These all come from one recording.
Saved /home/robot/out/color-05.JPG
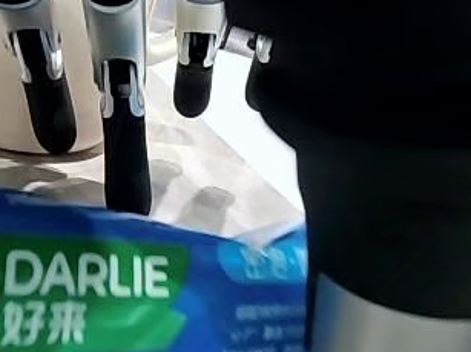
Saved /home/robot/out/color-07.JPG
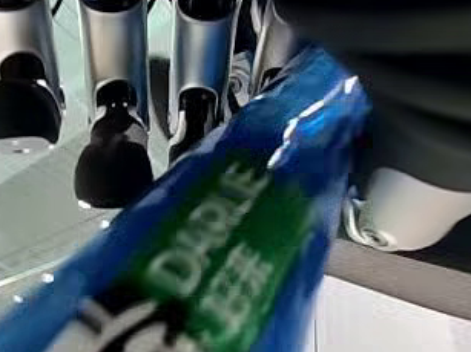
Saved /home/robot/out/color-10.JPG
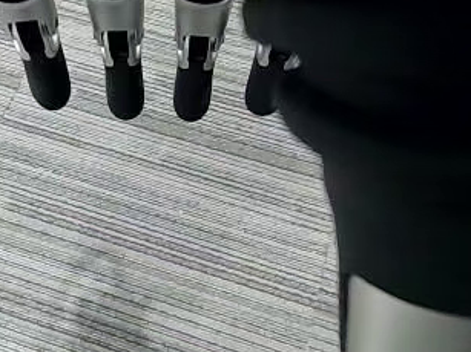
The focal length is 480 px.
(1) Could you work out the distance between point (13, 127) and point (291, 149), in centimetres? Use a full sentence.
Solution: Point (13, 127) and point (291, 149) sit about 38.1 cm from each other.
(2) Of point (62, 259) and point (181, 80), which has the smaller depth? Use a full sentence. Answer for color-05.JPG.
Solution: Comparing point (62, 259) with point (181, 80), the nearer to the camera is point (62, 259).
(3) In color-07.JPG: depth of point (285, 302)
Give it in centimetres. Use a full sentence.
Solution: From where the picture was taken, point (285, 302) is about 7.0 cm away.
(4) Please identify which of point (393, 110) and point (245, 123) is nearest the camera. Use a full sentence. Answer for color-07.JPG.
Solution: In the comparison between point (393, 110) and point (245, 123), the closer to the camera is point (393, 110).
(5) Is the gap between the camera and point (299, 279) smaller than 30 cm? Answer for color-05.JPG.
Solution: yes
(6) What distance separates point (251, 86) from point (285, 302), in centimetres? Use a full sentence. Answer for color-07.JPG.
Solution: Point (251, 86) and point (285, 302) sit about 9.8 cm from each other.
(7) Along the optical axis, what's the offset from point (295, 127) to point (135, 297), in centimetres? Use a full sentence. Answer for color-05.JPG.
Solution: The depth of point (135, 297) minus the depth of point (295, 127) comes out to 3.5 cm.
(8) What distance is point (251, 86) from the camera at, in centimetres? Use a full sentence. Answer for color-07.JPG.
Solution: Point (251, 86) has a depth from the camera of 15.6 cm.
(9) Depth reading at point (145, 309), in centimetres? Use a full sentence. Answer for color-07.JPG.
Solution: Along the camera's viewing axis, point (145, 309) is 5.8 cm out.
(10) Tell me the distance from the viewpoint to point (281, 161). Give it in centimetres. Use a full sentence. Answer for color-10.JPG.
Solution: From where the picture was taken, point (281, 161) is about 64.4 cm away.
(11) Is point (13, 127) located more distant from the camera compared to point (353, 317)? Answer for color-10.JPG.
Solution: yes
